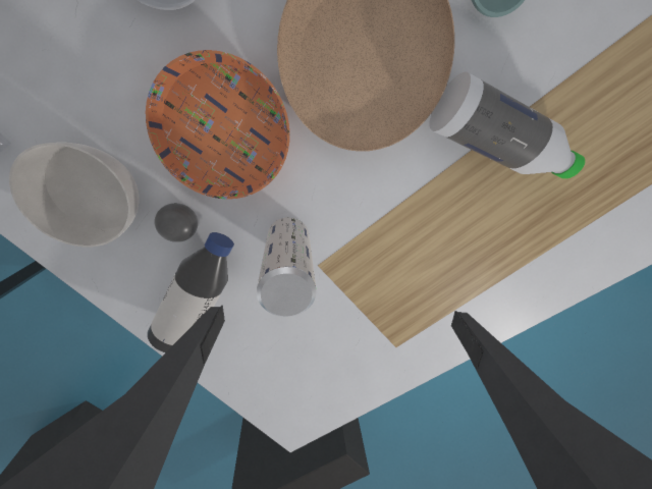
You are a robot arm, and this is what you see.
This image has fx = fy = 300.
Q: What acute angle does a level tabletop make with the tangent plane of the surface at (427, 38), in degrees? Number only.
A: 21
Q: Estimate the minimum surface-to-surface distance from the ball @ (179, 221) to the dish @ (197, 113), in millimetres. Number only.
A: 24
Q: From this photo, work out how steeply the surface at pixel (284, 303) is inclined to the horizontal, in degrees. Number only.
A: 0
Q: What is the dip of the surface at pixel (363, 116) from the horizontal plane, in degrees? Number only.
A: 0
